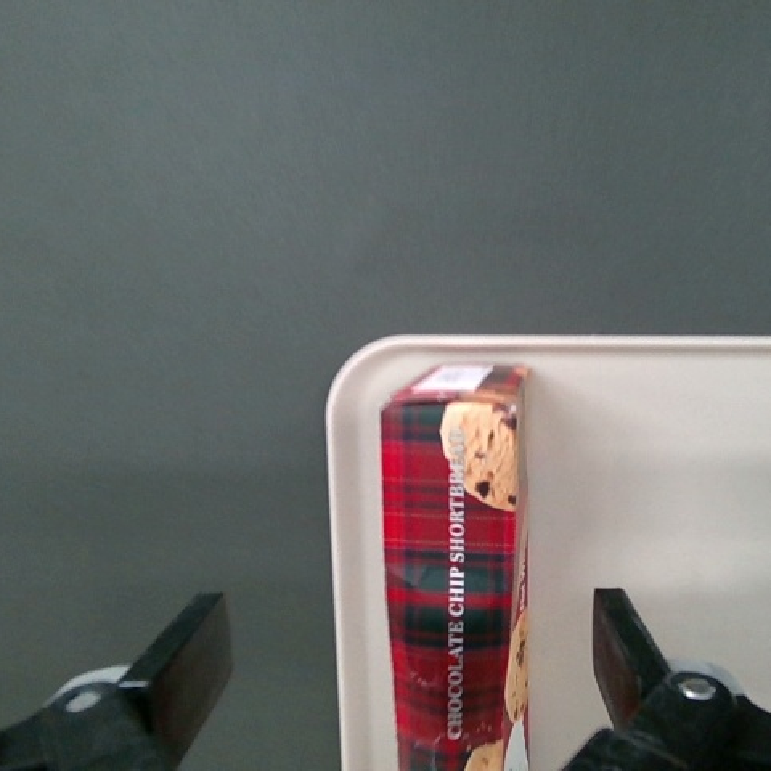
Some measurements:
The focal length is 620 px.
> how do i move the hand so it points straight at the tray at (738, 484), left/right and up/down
Move the gripper 11.9 centimetres right and 0.7 centimetres up.
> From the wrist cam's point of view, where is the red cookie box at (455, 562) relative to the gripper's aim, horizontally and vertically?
1.3 centimetres right and 1.4 centimetres up, then it's aligned.
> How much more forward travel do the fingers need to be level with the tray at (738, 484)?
The tray at (738, 484): 7.0 centimetres.
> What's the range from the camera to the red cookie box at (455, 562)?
Looks like 14.9 centimetres.
